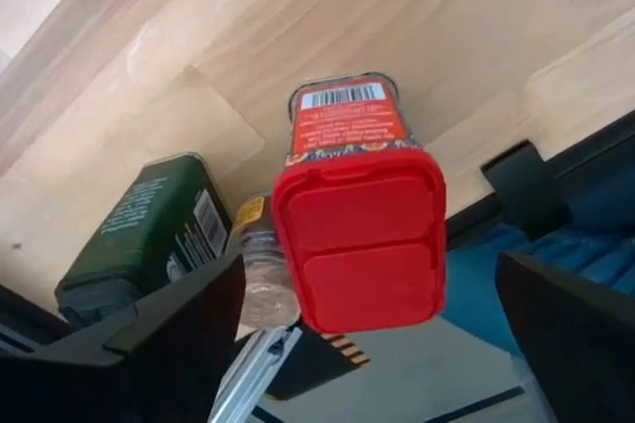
| gripper opening for the red spice box at (360,240) | 0.05 metres |
| the dark box at (142,236) camera depth | 0.14 metres |
| longest side of the red spice box at (360,240) | 0.10 metres |
| the red spice box at (360,240)/the small jar closer to camera | The red spice box |
